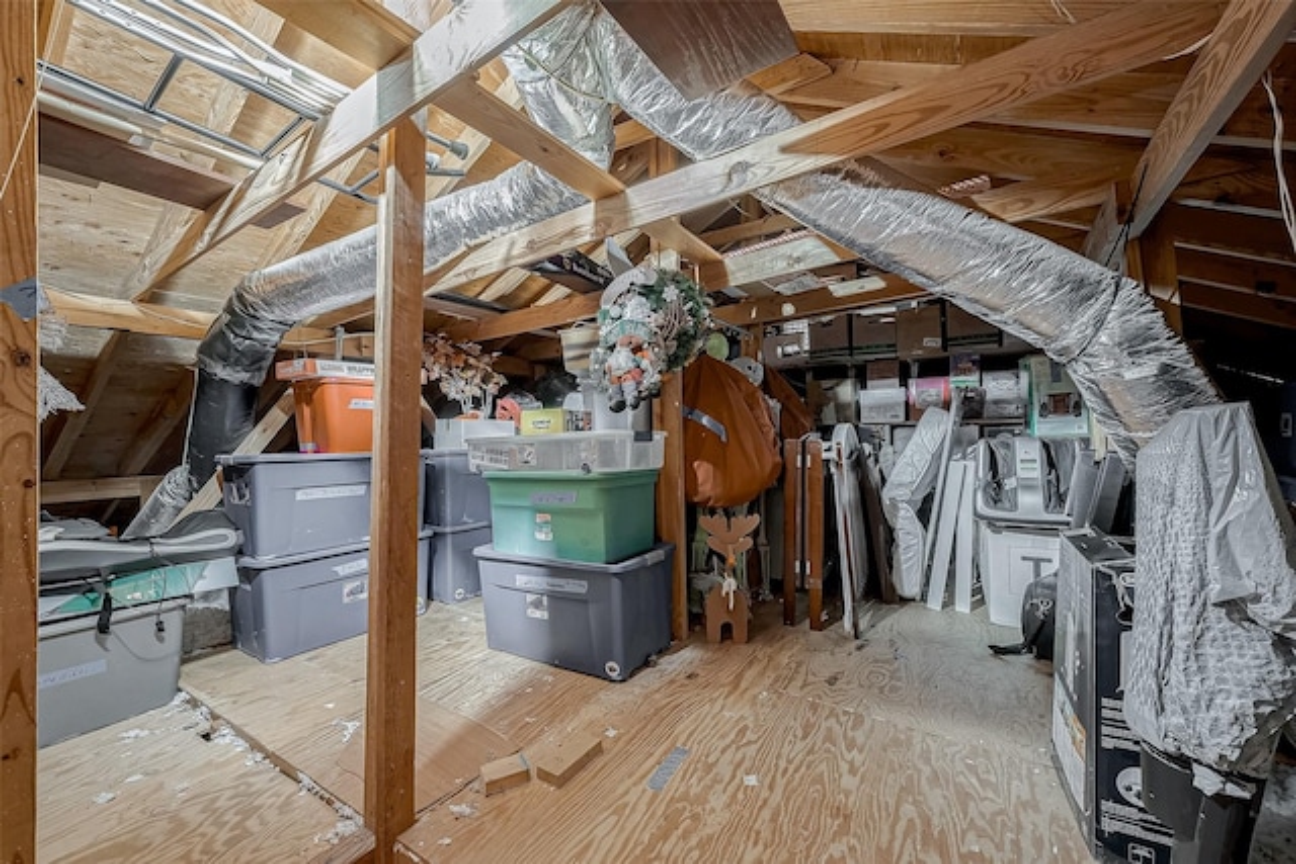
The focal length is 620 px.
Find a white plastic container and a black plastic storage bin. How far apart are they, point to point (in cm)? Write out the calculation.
White plastic container: pixel (568, 452), depth: about 220.4 cm
Black plastic storage bin: pixel (578, 610), depth: about 218.3 cm
Difference in the image plane: about 55.4 cm
Depth difference = 220.4 - 218.3 = 2.1 cm
Distance = sqrt(difference in the image plane^2 + depth difference^2) = sqrt(55.4^2 + 2.1^2) = 55.4 cm
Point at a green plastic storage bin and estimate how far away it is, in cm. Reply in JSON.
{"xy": [572, 514], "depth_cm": 220.2}
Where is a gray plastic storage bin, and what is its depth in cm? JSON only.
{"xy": [298, 500], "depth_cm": 245.3}
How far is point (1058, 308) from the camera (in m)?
1.57
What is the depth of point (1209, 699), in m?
1.17
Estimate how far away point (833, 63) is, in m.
1.75
